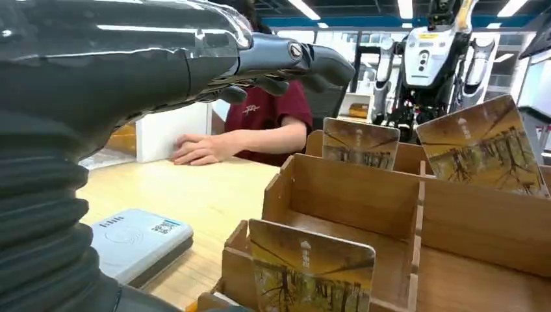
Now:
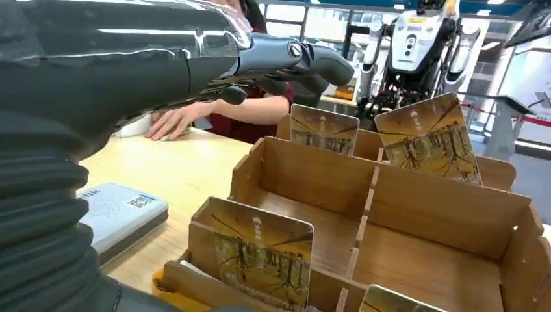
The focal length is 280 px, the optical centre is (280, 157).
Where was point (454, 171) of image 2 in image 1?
[513, 183]
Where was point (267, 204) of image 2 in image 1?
[301, 226]
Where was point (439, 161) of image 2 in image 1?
[494, 172]
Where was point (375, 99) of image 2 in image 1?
[390, 116]
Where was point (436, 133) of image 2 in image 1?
[489, 141]
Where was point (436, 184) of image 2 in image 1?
[493, 198]
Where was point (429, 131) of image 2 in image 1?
[481, 139]
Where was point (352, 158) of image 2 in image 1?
[392, 173]
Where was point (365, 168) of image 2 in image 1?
[408, 183]
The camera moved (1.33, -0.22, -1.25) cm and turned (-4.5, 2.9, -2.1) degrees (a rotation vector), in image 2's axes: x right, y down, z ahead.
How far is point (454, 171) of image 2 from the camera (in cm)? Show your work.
Same point in image 1: (513, 183)
Lens distortion: small
With the camera's turn undone = (513, 183) rotated by (4.5, -2.9, 2.1) degrees = (488, 168)
Parallax in x = 488 - 454 = 34 px
Pixels from centre = 488 - 280 = 208 px
Depth = (focal length × move right - pixels from centre × move ahead) / parallax = (280 × 1.33 - 208 × (-1.25)) / 34 = (372.4 - (-260)) / 34 = 632.4 / 34 = 18.6 cm
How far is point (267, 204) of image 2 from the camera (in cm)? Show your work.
Same point in image 1: (301, 226)
Lens distortion: small
With the camera's turn undone = (301, 226) rotated by (4.5, -2.9, 2.1) degrees = (284, 203)
Parallax in x = 284 - 267 = 17 px
Pixels from centre = 284 - 280 = 4 px
Depth = (focal length × move right - pixels from centre × move ahead) / parallax = (280 × 1.33 - 4 × (-1.25)) / 17 = (372.4 - (-5)) / 17 = 377.4 / 17 = 22.2 cm
